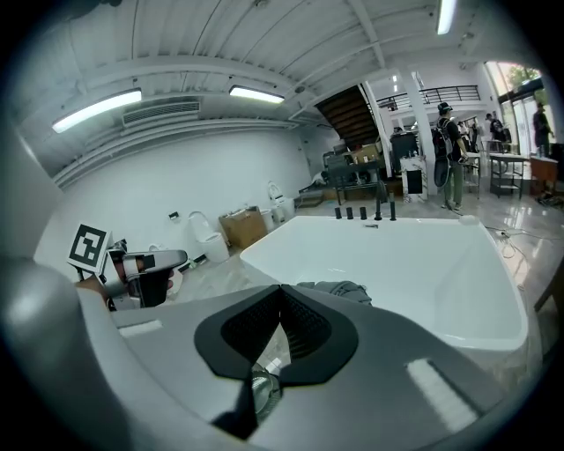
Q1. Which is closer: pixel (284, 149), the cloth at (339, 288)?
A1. The cloth at (339, 288)

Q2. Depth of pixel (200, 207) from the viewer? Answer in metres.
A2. 2.362 metres

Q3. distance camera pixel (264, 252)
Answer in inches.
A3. 40.2 inches

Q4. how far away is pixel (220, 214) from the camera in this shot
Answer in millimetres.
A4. 2641 millimetres

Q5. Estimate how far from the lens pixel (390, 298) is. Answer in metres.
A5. 0.639 metres

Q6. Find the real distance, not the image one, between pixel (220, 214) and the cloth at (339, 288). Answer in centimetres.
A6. 271.4 centimetres

